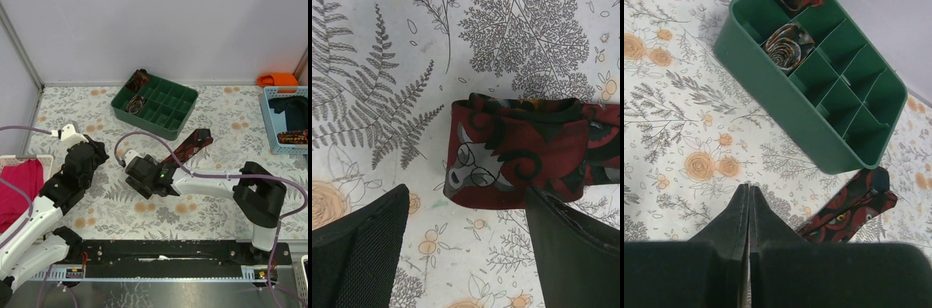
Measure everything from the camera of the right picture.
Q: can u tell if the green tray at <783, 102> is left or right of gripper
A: Confirmed: right.
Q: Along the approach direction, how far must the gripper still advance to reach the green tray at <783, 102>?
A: Something like 23.5 centimeters.
